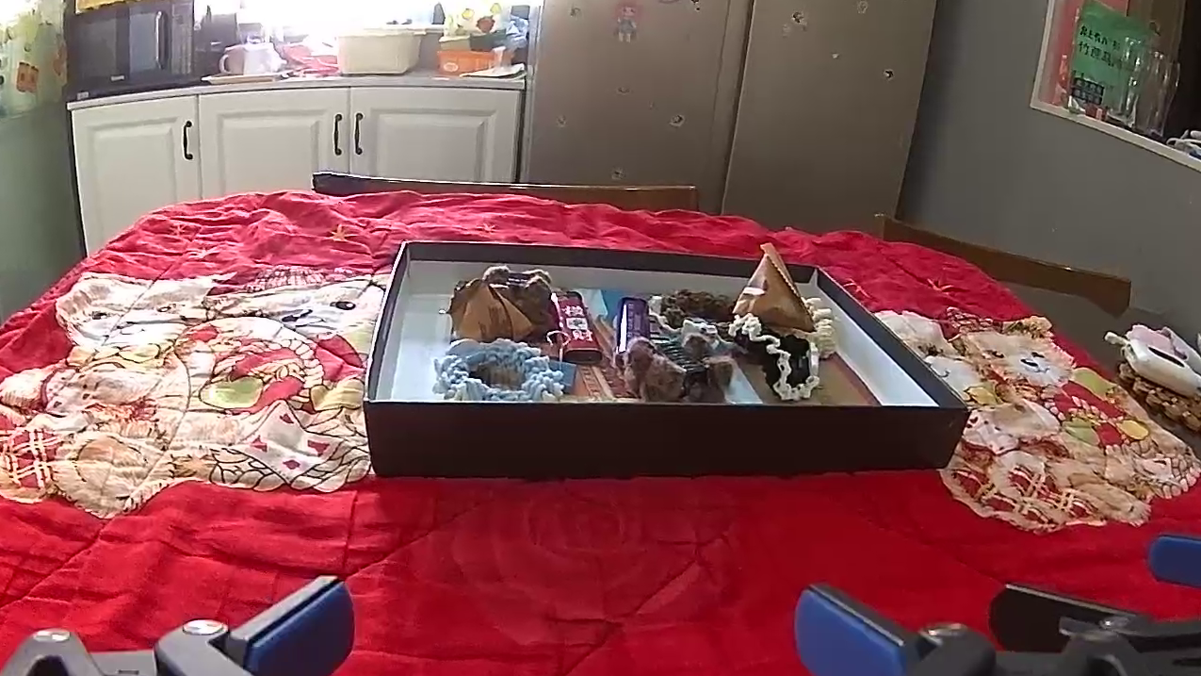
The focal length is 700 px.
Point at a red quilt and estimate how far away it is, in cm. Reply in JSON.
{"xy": [576, 627], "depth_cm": 25.6}
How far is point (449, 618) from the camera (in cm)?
25.2
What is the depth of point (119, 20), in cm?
142.3
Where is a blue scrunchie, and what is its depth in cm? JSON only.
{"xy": [540, 381], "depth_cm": 35.7}
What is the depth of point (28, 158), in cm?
151.8
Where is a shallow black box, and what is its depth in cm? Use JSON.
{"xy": [419, 432], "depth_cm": 30.7}
